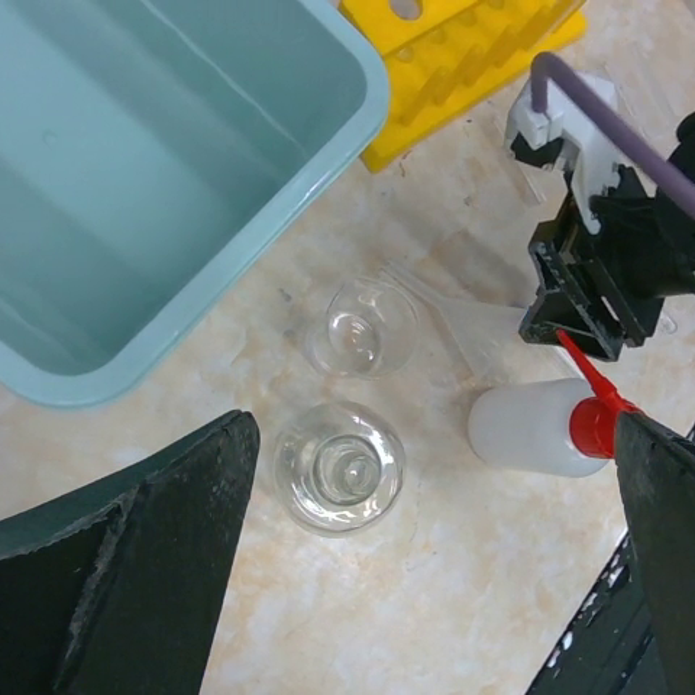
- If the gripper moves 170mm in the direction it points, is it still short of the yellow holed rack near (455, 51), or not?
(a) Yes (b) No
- (a) Yes
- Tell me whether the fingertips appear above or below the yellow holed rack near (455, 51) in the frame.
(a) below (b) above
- (a) below
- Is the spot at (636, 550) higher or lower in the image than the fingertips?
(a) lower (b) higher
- (a) lower
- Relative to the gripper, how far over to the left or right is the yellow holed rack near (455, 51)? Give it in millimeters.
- right: 14mm
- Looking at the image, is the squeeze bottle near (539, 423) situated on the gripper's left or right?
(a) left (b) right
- (b) right
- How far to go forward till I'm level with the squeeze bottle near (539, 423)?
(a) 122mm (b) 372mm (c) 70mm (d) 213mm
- (a) 122mm
